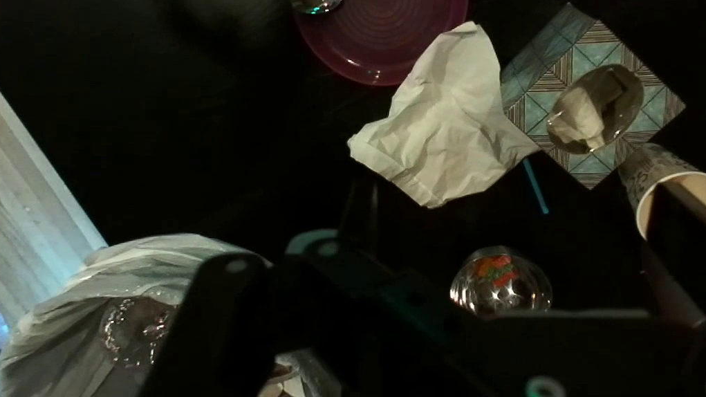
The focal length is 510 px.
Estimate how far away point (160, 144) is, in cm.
63.3
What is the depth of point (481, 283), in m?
0.65
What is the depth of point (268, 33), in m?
0.57
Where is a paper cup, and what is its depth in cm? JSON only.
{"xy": [651, 167], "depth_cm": 52.4}
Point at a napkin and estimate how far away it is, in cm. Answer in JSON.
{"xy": [446, 143], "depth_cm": 58.6}
